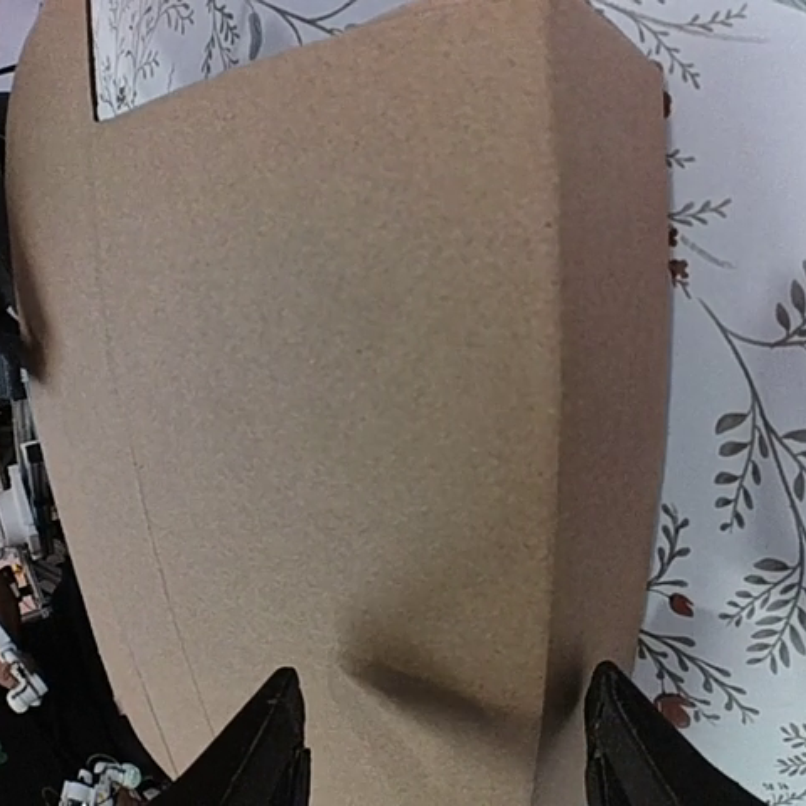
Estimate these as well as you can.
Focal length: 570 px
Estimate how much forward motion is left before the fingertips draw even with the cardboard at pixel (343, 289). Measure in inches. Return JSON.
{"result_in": 0.7}

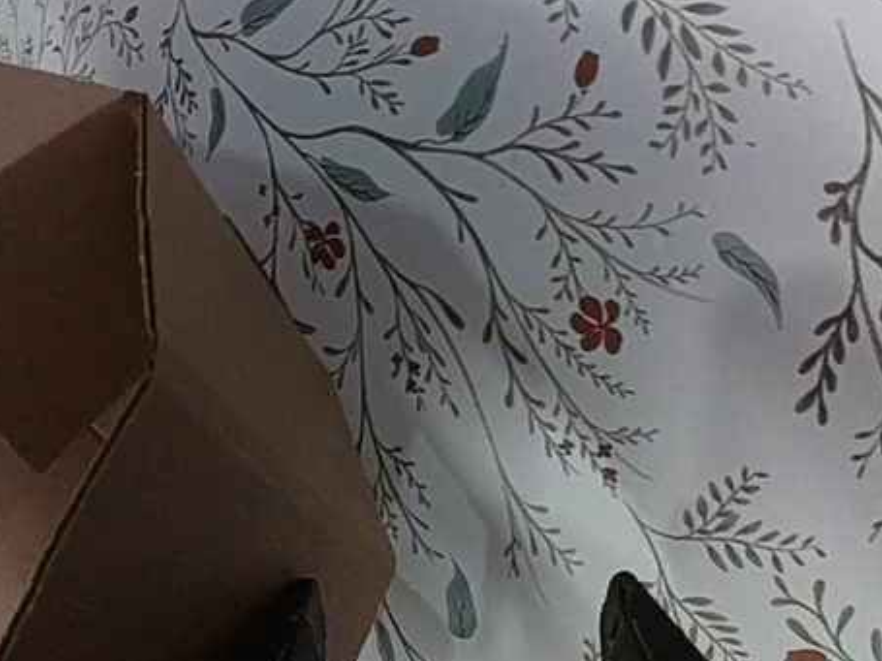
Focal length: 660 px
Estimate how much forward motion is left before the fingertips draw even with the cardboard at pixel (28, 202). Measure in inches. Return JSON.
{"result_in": 0.4}

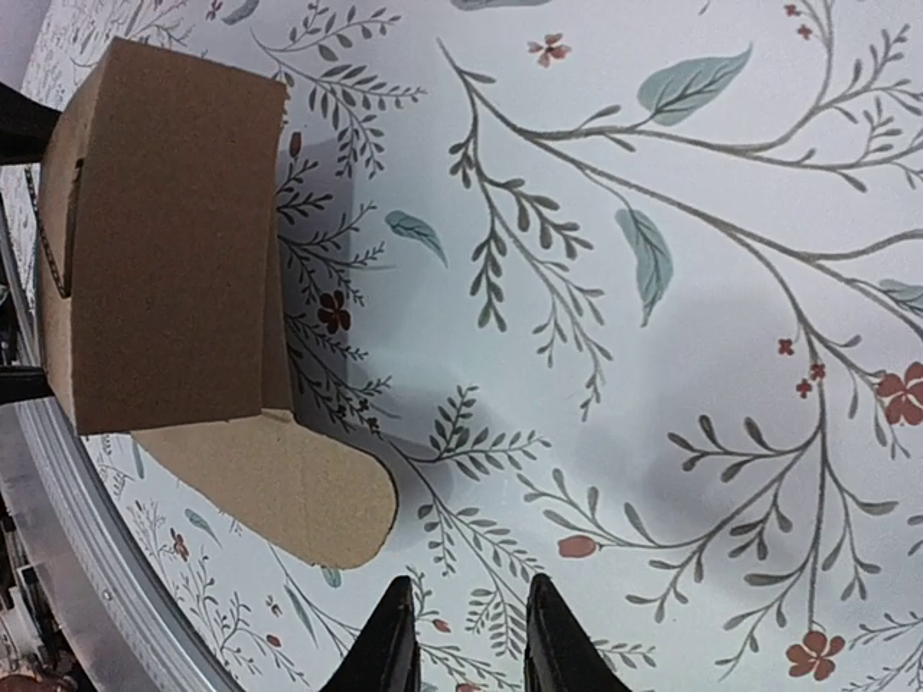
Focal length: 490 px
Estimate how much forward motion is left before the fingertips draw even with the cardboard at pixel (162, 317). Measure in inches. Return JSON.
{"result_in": 1.1}

